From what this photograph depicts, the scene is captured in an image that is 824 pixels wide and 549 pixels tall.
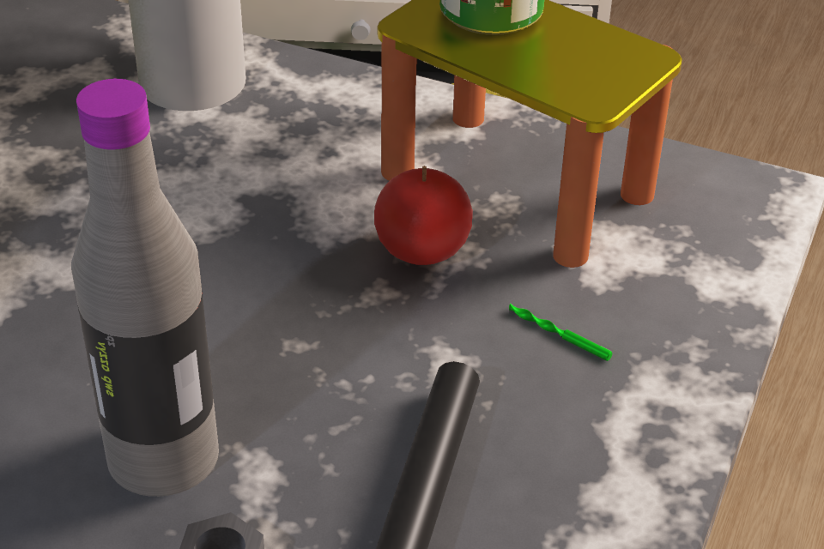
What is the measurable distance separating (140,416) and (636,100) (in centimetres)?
34.3

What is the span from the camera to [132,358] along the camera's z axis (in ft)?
2.283

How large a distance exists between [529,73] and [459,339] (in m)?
0.165

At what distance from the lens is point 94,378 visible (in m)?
0.722

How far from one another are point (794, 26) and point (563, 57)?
6.973ft

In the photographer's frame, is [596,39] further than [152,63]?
No

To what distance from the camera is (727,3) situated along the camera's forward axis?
9.630 feet

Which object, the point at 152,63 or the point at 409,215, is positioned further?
the point at 152,63

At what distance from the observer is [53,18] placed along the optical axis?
1.120 meters

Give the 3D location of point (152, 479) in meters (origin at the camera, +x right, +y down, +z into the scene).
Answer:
(-0.135, 0.107, 0.754)

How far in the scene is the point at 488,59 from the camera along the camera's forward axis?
881mm

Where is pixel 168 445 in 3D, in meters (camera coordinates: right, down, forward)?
(-0.124, 0.087, 0.739)

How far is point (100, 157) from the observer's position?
2.093ft

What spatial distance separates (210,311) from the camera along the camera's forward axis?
87.1 centimetres

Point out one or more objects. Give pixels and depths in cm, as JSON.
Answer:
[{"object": "bottle", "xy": [141, 305], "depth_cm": 67.5}]

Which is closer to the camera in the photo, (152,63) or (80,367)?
(80,367)

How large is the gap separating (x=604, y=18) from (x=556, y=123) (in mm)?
1069

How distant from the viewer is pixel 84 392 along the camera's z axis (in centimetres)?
81.9
